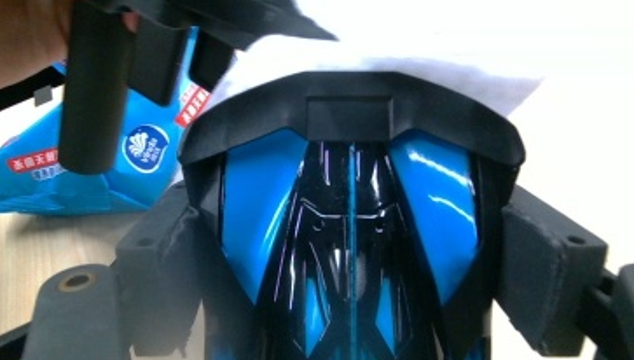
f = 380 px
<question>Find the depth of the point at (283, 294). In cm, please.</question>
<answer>About 7.6 centimetres from the camera.</answer>
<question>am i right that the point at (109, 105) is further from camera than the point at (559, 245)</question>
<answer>Yes</answer>
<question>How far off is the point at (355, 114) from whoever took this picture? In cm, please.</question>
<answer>I'd say 7.1 centimetres.</answer>
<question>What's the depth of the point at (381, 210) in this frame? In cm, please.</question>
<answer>Roughly 7.6 centimetres.</answer>
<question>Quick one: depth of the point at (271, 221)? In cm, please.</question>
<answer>I'd estimate 7.4 centimetres.</answer>
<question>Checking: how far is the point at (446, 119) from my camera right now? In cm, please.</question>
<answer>The depth is 7.2 centimetres.</answer>
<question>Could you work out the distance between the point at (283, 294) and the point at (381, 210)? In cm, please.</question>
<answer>Roughly 2.6 centimetres in a straight line.</answer>
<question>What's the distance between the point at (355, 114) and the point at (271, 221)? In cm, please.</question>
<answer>Close to 2.6 centimetres.</answer>
